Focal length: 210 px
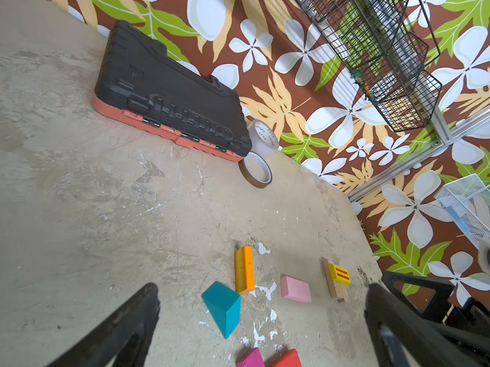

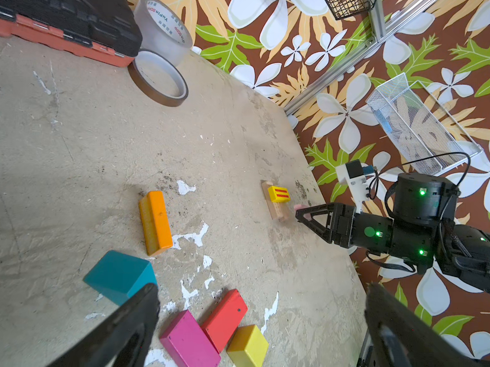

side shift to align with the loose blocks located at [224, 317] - 0.040 metres to the left
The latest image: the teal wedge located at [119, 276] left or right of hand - left
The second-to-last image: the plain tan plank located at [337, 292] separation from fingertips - 0.431 metres
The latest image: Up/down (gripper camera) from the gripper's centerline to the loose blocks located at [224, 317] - down
